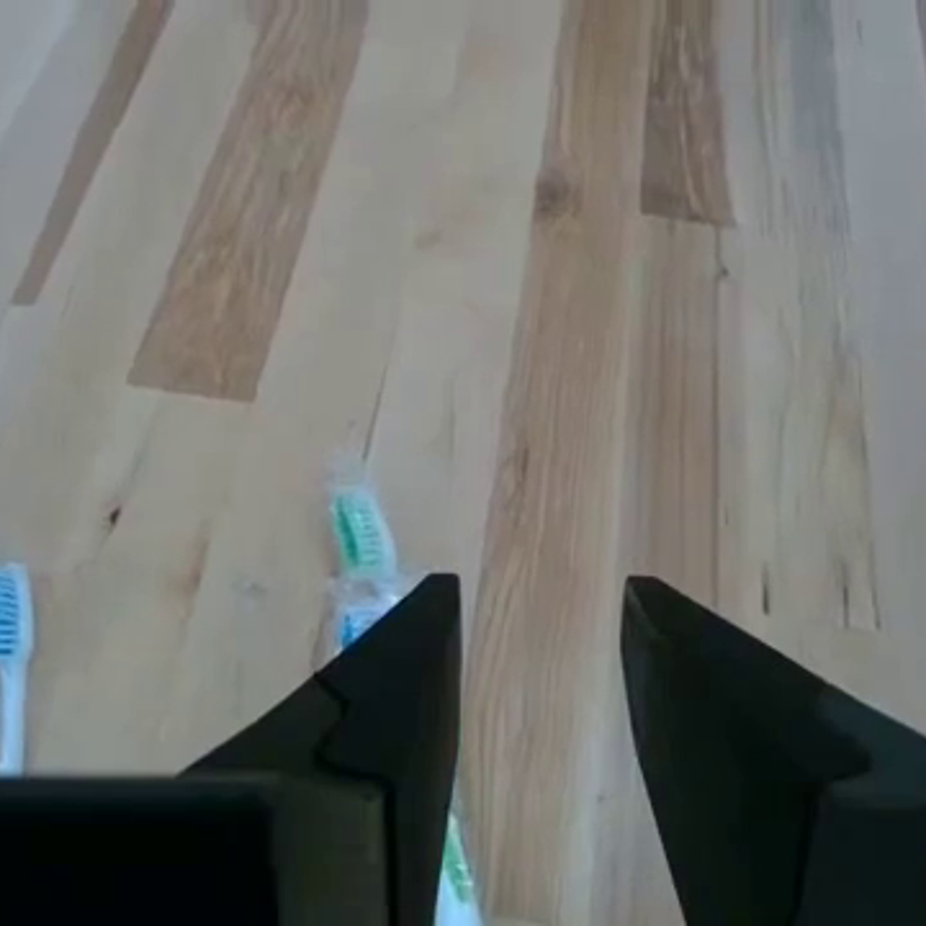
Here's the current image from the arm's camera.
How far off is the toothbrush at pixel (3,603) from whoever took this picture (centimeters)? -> Around 24.3 centimeters
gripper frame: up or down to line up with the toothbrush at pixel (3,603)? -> Down
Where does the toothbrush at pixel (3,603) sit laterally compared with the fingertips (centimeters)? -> 14.5 centimeters to the left
